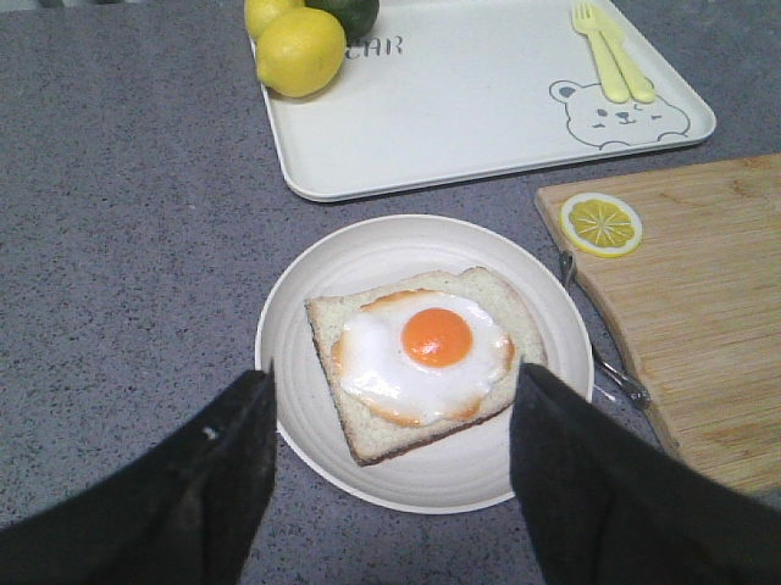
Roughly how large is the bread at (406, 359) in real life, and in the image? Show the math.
True span ~ 13.3 cm
Opposite edges: (329, 385), (533, 317)
Span in pixels = sqrt((533 - 329)**2 + (385 - 317)**2) = 215 px
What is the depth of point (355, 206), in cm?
45.0
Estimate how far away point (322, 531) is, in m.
0.311
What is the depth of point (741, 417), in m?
0.351
